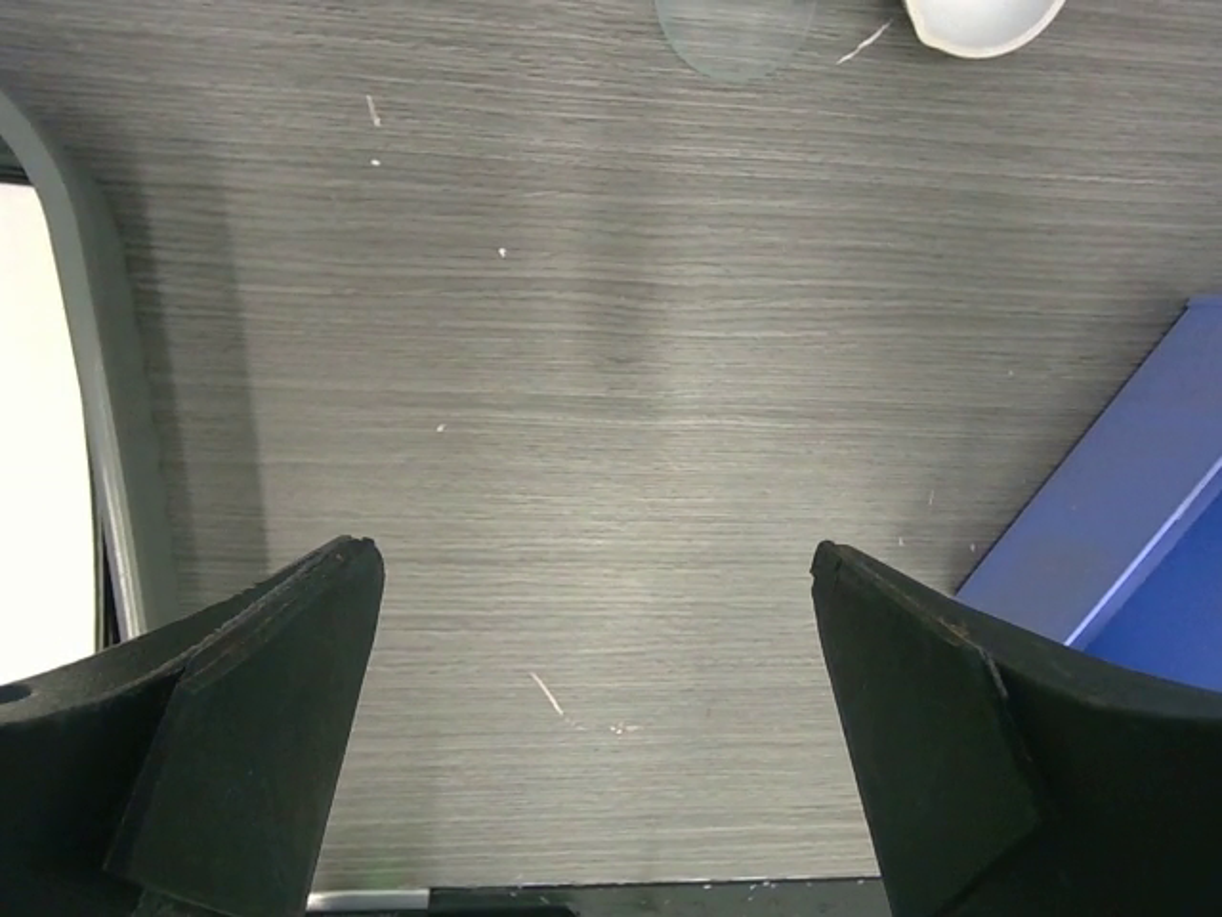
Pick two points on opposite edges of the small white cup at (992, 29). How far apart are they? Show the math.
Real size ≈ 4.7 cm
Opposite edges: (915, 29), (1043, 29)
Size in pixels = 1043 - 915 = 128 px
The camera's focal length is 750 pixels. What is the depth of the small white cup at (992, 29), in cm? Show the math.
Distance = focal length * real size / size in pixels = 750 * 4.7 / 128 = 27.5 cm
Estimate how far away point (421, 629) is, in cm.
31.8
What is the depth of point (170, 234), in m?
0.274
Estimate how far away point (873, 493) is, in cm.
32.4
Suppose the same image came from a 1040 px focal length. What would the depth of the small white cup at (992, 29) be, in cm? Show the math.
Distance = focal length * real size / size in pixels = 1040 * 4.7 / 128 = 38.2 cm
